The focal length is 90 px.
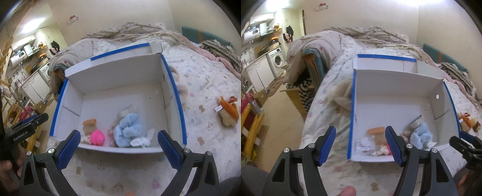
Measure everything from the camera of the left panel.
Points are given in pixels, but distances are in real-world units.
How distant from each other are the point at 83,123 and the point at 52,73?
587 millimetres

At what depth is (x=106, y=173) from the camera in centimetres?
19.9

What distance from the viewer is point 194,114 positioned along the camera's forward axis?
22.3cm

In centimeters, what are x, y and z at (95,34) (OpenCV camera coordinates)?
(-39.2, -114.5, 116.6)

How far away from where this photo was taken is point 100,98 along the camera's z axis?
1.156ft

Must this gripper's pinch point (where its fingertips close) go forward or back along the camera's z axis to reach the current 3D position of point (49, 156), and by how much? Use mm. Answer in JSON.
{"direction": "back", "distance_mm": 78}

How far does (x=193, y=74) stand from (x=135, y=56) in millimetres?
345

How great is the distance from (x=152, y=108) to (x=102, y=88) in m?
0.204

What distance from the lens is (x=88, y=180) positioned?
0.618 ft

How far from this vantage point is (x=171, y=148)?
0.230 feet

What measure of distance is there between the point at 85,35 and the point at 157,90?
160.1 centimetres

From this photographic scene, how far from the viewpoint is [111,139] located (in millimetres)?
263

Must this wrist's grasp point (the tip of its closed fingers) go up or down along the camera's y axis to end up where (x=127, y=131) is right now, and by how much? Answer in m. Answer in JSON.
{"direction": "down", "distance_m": 0.027}

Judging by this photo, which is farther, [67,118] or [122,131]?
[67,118]

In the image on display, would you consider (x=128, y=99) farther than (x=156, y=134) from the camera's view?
Yes

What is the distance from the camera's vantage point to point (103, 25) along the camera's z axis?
112.5 centimetres

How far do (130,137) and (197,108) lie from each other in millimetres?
243

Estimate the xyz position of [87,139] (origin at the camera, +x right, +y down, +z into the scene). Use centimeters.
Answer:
(-9.8, 10.4, 25.2)

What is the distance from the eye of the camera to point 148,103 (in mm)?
281

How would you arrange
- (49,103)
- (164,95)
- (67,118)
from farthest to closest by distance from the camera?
(49,103), (67,118), (164,95)

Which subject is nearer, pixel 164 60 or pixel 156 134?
pixel 164 60

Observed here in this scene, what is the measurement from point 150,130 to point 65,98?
294mm

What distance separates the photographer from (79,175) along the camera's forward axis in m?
0.200

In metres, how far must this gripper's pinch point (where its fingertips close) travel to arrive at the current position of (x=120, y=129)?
0.104

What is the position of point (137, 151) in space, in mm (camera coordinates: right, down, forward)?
(27, 74, 131)

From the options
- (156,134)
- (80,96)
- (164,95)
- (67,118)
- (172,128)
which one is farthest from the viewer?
(80,96)

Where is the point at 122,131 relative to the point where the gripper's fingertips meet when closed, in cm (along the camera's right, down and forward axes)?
(0.6, 2.9, 9.3)
